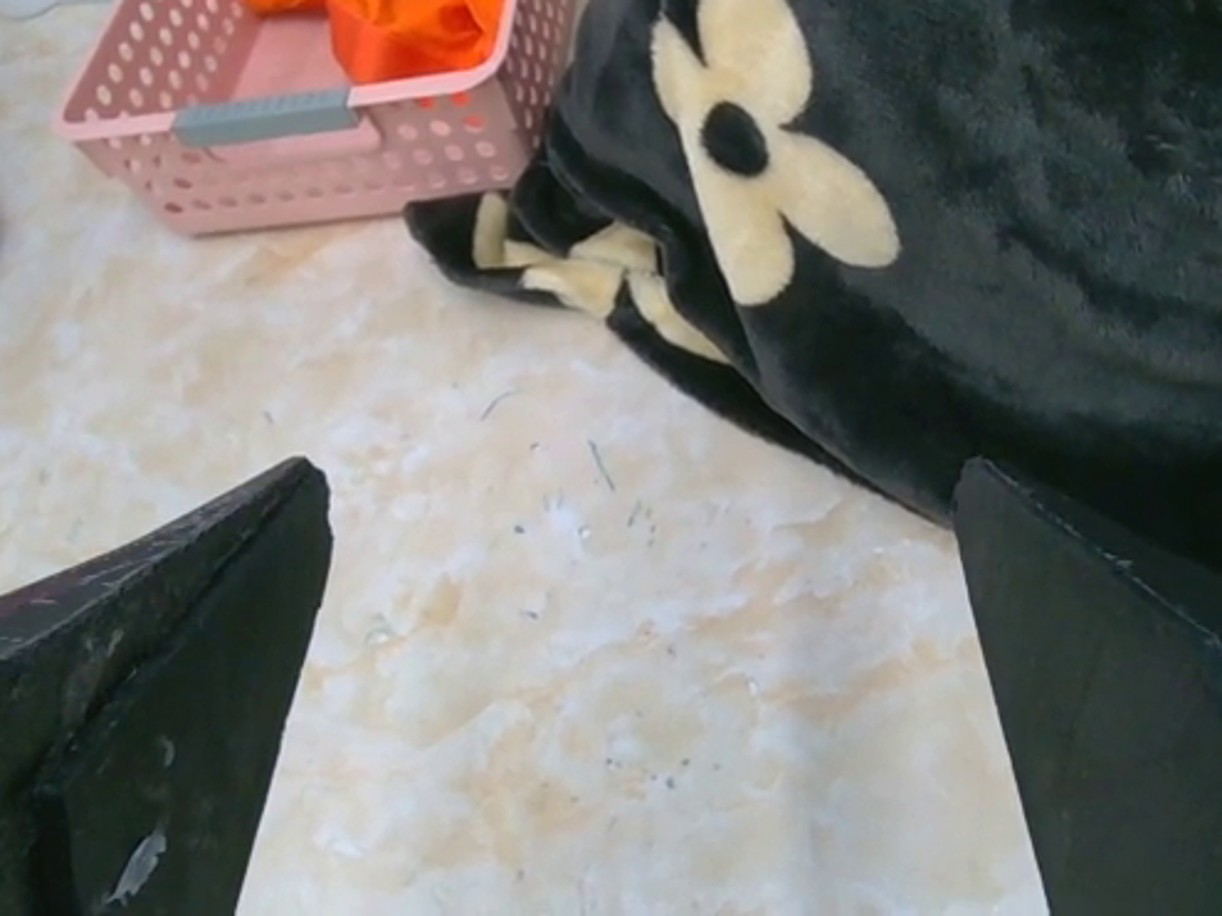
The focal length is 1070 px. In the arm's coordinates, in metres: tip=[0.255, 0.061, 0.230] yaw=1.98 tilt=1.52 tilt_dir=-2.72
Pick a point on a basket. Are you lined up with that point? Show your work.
Basket: pixel (218, 114)
Spot straight below the gripper: (814, 835)
Gap right in the image ≈ -0.212 m
Gap up in the image ≈ 0.262 m
Image right, in the arm's axes = (cos(yaw), sin(yaw)) = (cos(1.98), sin(1.98)) = (-0.398, 0.917)
Image up, in the arm's axes = (-sin(yaw), cos(yaw)) = (-0.917, -0.398)
Move = gap right * image right + gap up * image up = -0.212 * (-0.398, 0.917) + 0.262 * (-0.917, -0.398) = (-0.156, -0.299) m
New position = tip + move = (0.255, 0.061) + (-0.156, -0.299) = (0.099, -0.238) m
Length of the move = sqrt((-0.156)^2 + (-0.299)^2) = 0.337 m
Lined up (within 0.02 m)? 0.337 >= 0.02, so no
